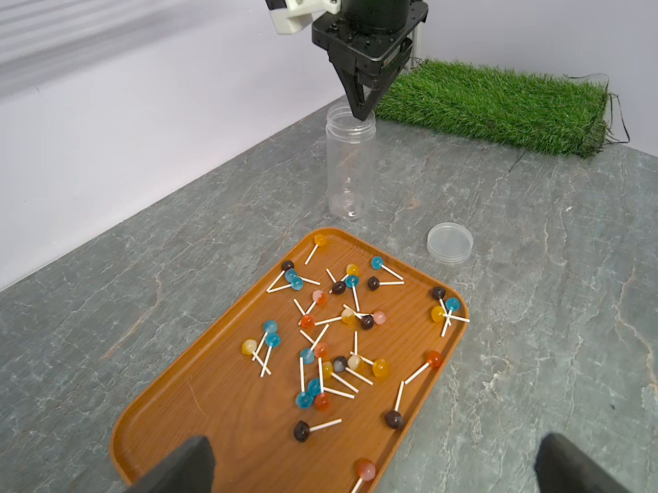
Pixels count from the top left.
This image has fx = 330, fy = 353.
Prompt: Exceeds 7.1cm in width: the lid @ (449, 236)?
Response: no

Prompt: Pick the farther one: the lid @ (449, 236) or the orange tray.
Response: the lid

